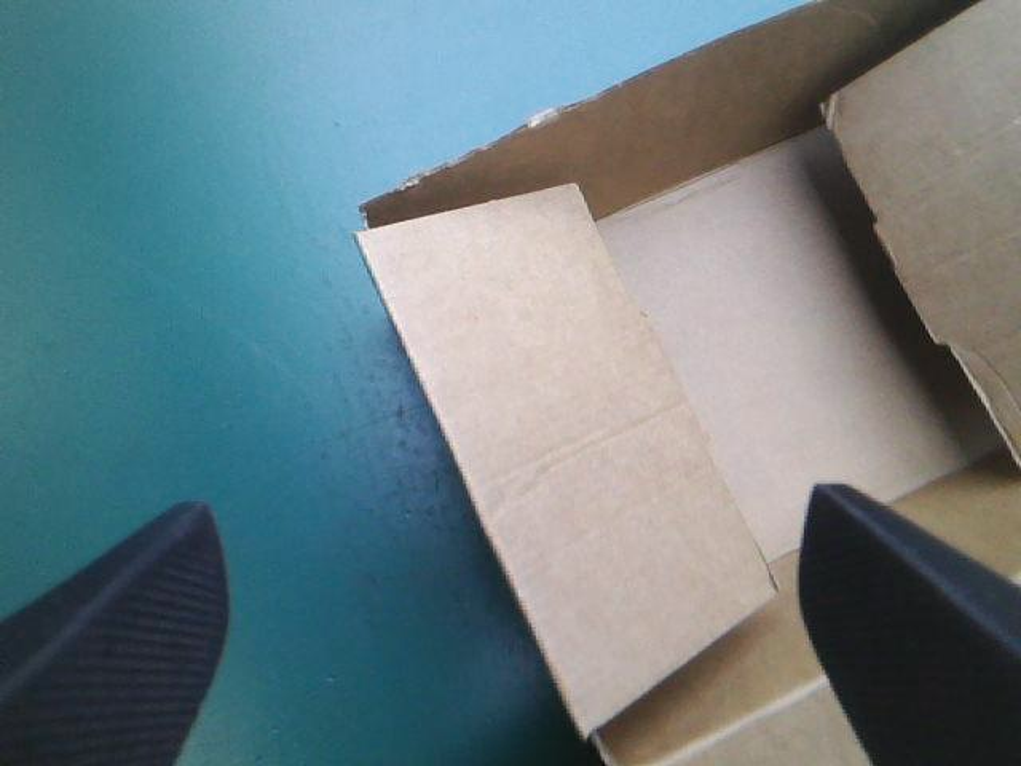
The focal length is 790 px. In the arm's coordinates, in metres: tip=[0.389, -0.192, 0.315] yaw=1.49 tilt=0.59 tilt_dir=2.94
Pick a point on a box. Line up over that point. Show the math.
Box: pixel (699, 190)
Spot straight below the gripper: (468, 532)
Gap right in the picture ≈ 0.115 m
Gap up in the picture ≈ 0.159 m
Picture right, in the arm's axes = (cos(yaw), sin(yaw)) = (cos(1.49), sin(1.49)) = (0.081, 0.997)
Picture up, in the arm's axes = (-sin(yaw), cos(yaw)) = (-0.997, 0.081)
Move = gap right * picture right + gap up * picture up = 0.115 * (0.081, 0.997) + 0.159 * (-0.997, 0.081) = (-0.149, 0.128) m
New position = tip + move = (0.389, -0.192) + (-0.149, 0.128) = (0.240, -0.064) m
Length of the move = sqrt((-0.149)^2 + 0.128^2) = 0.196 m
Lined up already (within 0.02 m)? 0.196 >= 0.02, so no
